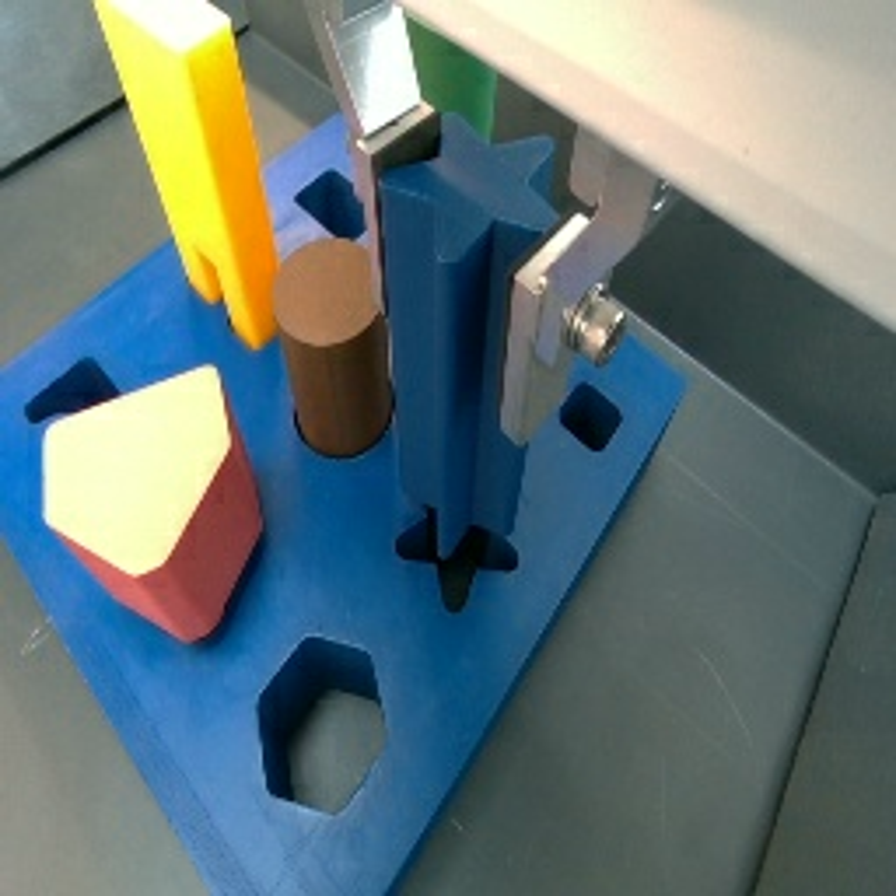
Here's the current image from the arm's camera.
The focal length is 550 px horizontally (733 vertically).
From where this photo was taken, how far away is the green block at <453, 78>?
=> 7.0 inches
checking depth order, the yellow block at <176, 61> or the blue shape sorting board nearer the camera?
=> the yellow block
